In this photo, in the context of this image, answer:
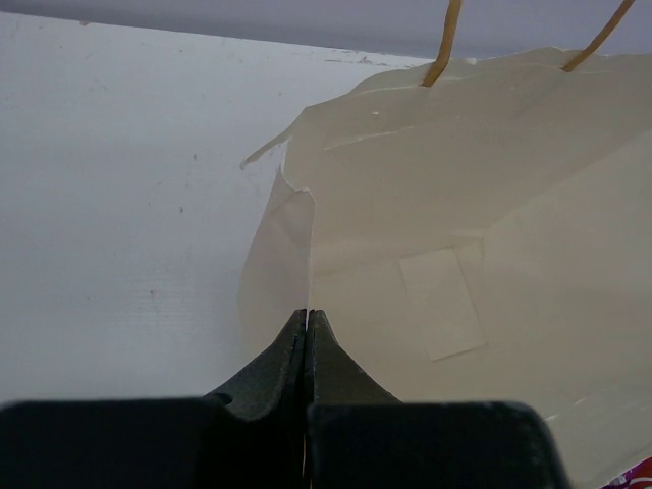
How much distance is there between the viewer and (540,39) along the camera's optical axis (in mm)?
537

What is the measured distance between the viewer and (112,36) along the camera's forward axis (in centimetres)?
44.6

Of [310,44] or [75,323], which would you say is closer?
[75,323]

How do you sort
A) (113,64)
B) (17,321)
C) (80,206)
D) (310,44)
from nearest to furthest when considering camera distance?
1. (17,321)
2. (80,206)
3. (113,64)
4. (310,44)

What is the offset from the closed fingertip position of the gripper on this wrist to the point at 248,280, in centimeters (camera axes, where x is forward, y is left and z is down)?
(28.0, 8.3, 1.1)

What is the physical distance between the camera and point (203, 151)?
0.437m

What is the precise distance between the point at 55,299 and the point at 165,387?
13.5 centimetres

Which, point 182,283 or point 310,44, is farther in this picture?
point 310,44

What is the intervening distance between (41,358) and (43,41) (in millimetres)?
337

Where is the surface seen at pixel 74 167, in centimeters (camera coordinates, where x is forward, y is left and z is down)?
(40.5, 26.6, -8.3)

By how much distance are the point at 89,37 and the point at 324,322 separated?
1.603 feet

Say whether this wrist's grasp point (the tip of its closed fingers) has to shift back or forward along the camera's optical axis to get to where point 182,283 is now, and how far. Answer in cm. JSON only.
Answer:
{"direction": "forward", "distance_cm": 25.3}

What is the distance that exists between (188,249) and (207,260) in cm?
2.2

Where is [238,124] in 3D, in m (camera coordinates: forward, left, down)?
(0.453, 0.107, -0.141)

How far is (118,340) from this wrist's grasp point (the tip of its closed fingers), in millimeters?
309

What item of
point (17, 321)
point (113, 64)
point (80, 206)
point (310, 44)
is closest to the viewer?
point (17, 321)

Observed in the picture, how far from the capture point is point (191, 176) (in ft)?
1.405

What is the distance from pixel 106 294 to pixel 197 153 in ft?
0.570

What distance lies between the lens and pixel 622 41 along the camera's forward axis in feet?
1.820

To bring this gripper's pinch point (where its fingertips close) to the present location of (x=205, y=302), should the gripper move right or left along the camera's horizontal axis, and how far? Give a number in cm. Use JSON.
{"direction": "left", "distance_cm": 12.1}

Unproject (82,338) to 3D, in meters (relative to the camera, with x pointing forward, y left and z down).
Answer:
(0.371, 0.237, 0.086)

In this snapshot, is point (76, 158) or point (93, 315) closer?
point (93, 315)

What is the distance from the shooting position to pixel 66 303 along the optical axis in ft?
1.232

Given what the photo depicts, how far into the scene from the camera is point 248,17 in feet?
1.527

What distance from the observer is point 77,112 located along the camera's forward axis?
0.419m

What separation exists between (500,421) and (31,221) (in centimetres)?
47.2

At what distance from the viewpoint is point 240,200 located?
43.4 centimetres
